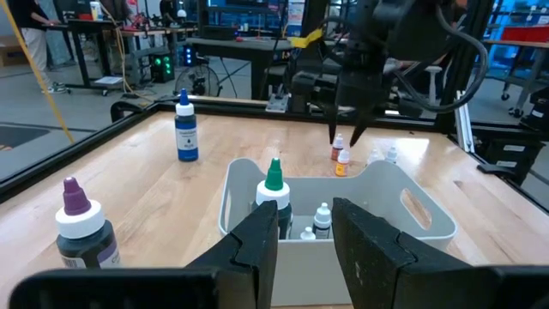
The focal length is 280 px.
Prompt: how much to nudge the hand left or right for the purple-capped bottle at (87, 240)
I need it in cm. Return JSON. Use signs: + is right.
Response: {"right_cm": -13.8}

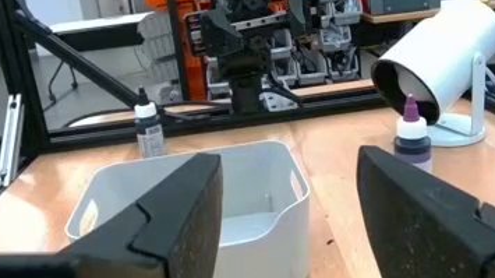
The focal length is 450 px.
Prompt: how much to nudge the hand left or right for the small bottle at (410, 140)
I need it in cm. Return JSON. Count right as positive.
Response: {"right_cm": 14.1}

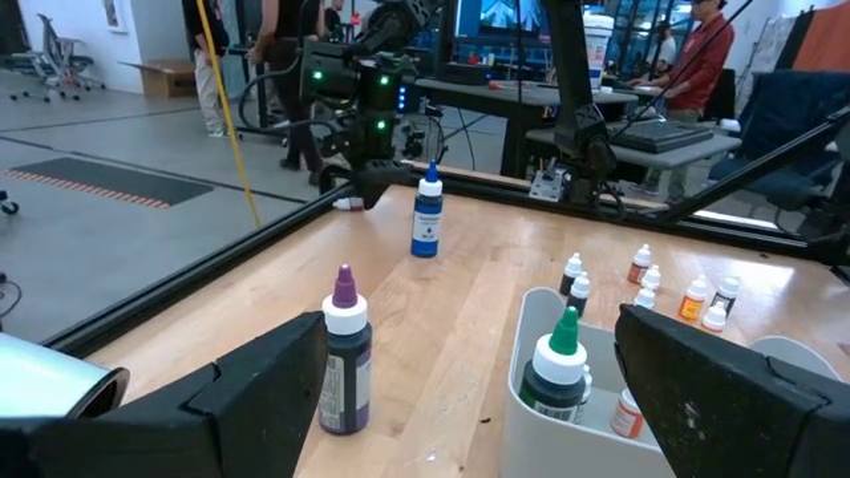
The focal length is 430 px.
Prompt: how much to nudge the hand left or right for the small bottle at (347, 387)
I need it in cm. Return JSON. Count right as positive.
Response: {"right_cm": -6.0}

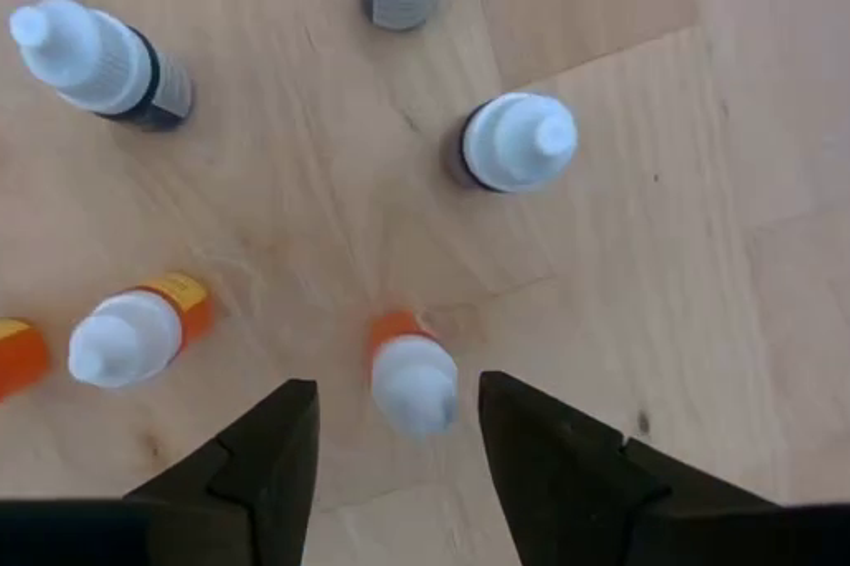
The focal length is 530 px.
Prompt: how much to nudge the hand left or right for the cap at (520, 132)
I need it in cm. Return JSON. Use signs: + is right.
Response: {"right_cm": 1.7}

